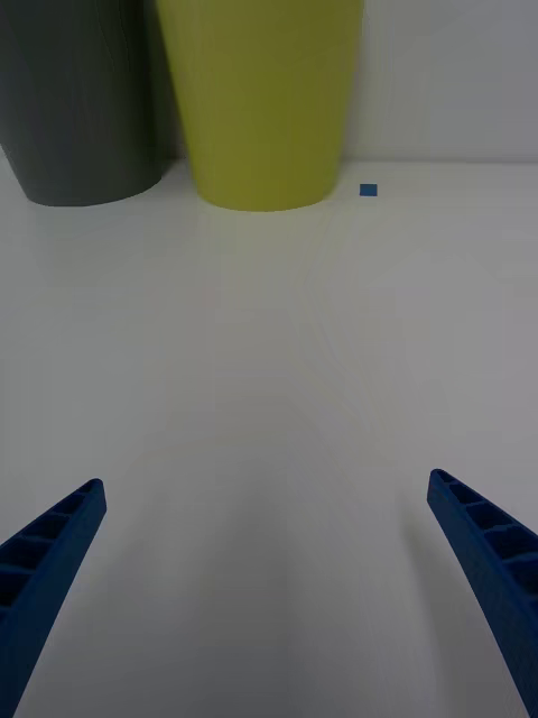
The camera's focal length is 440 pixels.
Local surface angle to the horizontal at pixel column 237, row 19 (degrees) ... 77 deg
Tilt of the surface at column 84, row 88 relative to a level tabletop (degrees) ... 82 deg
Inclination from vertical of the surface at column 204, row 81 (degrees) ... 11 deg
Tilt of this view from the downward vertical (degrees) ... 50 deg
